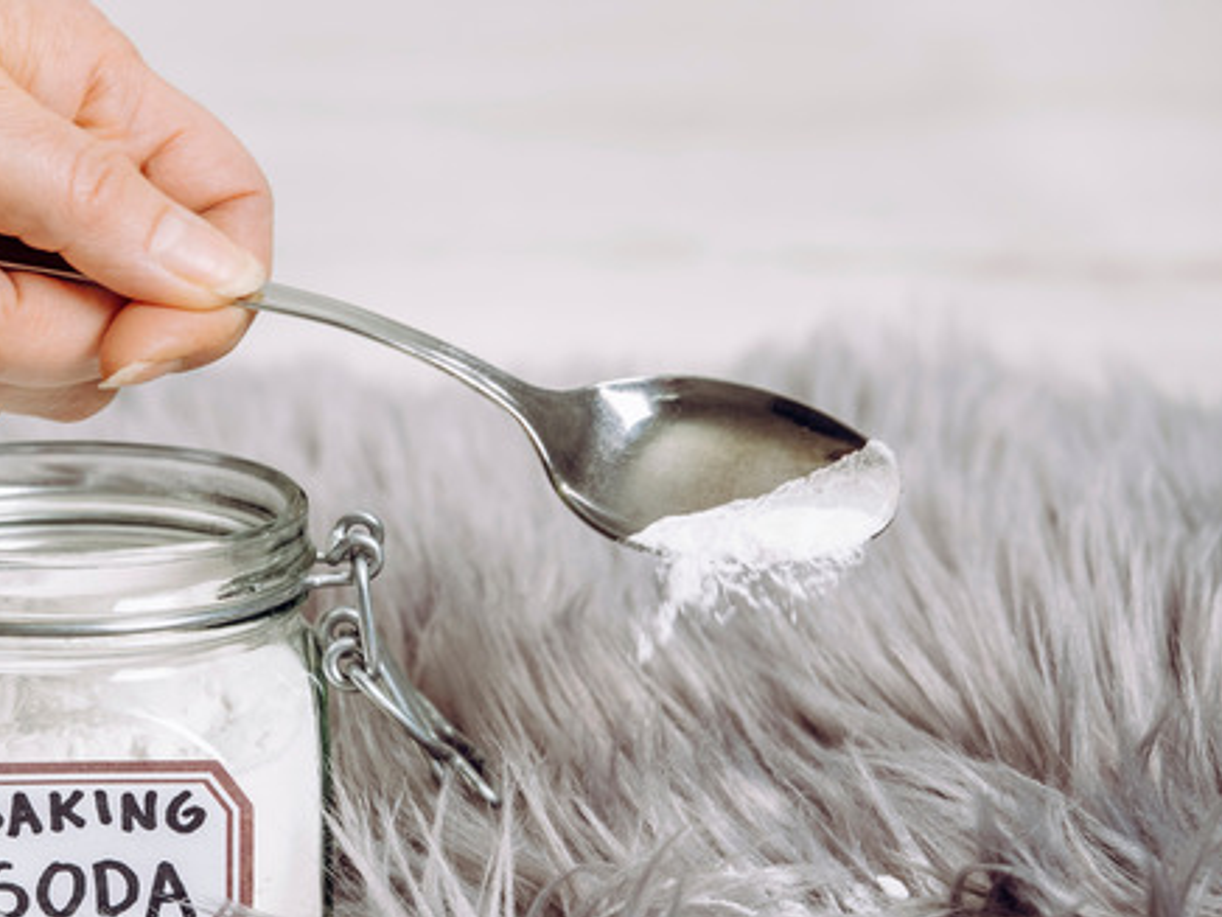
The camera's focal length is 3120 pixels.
Between the glass jar at x=71, y=691 and the metal spoon at x=584, y=424, how far is it in m?
Answer:
0.125 metres.
what's the real distance the wire bail clasp at x=374, y=660 to the spoon handle at x=298, y=307
I need it in m.
Answer:
0.070 metres.
What's the end-to-end length of the wire bail clasp at x=374, y=660 in m?
Answer:
0.053 metres.
From the camera, how far is the wire bail clasp at x=374, y=660 in m?
Answer:
0.537 metres.
